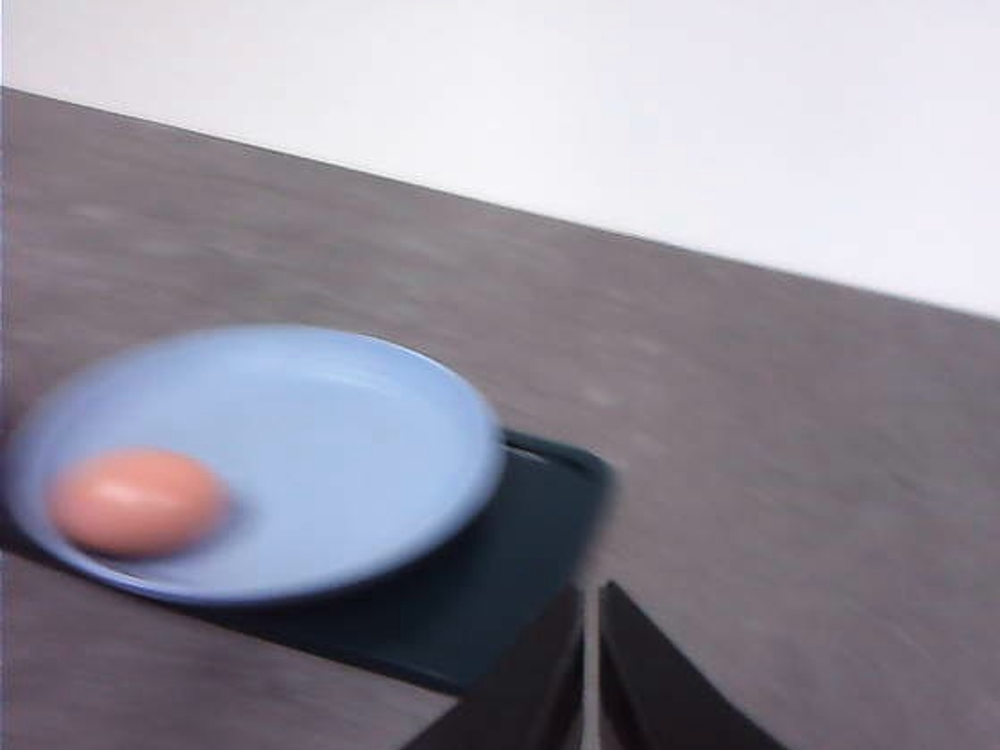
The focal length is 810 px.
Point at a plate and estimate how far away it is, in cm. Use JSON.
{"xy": [355, 451], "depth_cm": 40.7}
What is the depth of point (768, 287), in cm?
69.3
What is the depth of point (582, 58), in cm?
67.3
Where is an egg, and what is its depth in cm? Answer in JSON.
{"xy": [133, 503], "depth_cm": 31.2}
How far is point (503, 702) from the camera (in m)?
0.086
